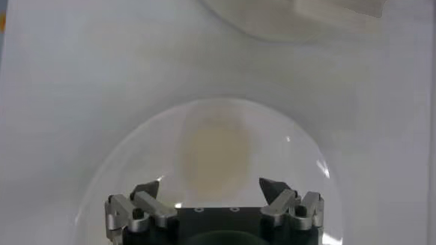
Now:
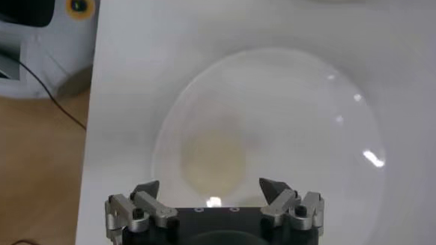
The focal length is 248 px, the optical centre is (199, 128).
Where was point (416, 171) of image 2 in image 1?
[372, 216]
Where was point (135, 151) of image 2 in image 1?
[53, 227]
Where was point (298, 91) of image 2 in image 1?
[248, 141]
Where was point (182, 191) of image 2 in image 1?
out of view
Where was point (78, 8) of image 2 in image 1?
hidden
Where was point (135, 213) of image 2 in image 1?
on the gripper
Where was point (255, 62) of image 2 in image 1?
[197, 114]
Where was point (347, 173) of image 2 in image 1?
hidden
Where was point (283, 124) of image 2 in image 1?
[233, 179]
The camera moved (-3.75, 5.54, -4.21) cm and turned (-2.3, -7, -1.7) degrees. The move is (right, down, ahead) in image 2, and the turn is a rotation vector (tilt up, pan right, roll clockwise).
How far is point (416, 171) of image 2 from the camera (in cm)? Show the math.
In image 1: (372, 216)
Lens distortion: small
Without the rotation = (372, 216) rotated by (2.3, 7, 1.7) degrees = (415, 219)
Disparity in y = 219 - 171 = 48 px
Pixels from centre = 219 - 128 = 91 px
Depth = (focal length * move down - pixels from centre * move ahead) / disparity = (248 * 5.54 - 91 * (-4.21)) / 48 = (1373.92 - (-383.11)) / 48 = 1757.03 / 48 = 36.6 cm
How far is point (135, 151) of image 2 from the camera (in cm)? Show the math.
In image 1: (53, 227)
Lens distortion: small
Without the rotation = (53, 227) rotated by (2.3, 7, 1.7) degrees = (90, 206)
Disparity in y = 206 - 151 = 55 px
Pixels from centre = 206 - 128 = 78 px
Depth = (focal length * move down - pixels from centre * move ahead) / disparity = (248 * 5.54 - 78 * (-4.21)) / 55 = (1373.92 - (-328.38)) / 55 = 1702.3 / 55 = 31.0 cm
